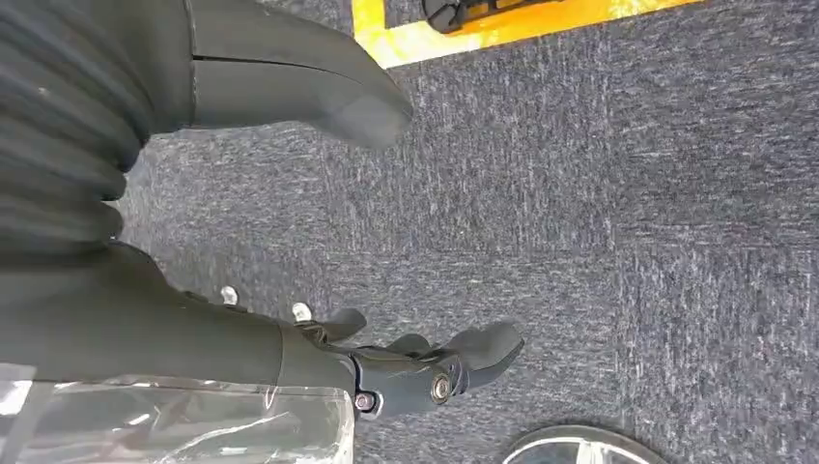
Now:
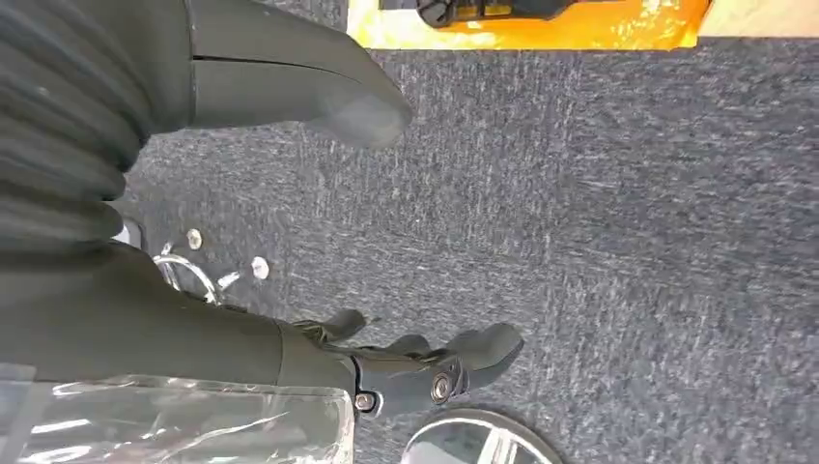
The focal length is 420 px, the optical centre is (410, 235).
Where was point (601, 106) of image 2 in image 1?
[639, 74]
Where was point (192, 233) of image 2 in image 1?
[226, 290]
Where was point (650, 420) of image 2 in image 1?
[771, 405]
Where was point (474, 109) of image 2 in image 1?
[502, 105]
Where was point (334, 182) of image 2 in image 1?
[367, 209]
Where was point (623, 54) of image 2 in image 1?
[652, 15]
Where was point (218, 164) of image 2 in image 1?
[244, 216]
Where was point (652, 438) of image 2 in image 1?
[779, 425]
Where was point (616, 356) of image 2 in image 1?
[713, 337]
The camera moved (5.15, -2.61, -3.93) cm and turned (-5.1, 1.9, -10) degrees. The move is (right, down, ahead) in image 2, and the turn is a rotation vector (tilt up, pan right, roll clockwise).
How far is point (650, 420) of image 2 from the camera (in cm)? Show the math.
Match in image 1: (771, 405)
Lens distortion: small
With the camera's turn undone = (771, 405) rotated by (5.1, -1.9, 10) degrees = (706, 414)
Shift in x = 706 - 650 = 56 px
Pixels from centre = 706 - 410 = 296 px
Depth = (focal length * move right - pixels from centre * move ahead) / shift = (420 * 5.15 - 296 * (-3.93)) / 56 = (2163 - (-1163.28)) / 56 = 3326.28 / 56 = 59.4 cm
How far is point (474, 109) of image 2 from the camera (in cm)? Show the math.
Match in image 1: (502, 105)
Lens distortion: small
With the camera's turn undone = (502, 105) rotated by (5.1, -1.9, 10) degrees = (515, 82)
Shift in x = 515 - 474 = 41 px
Pixels from centre = 515 - 410 = 105 px
Depth = (focal length * move right - pixels from centre * move ahead) / shift = (420 * 5.15 - 105 * (-3.93)) / 41 = (2163 - (-412.65)) / 41 = 2575.65 / 41 = 62.8 cm
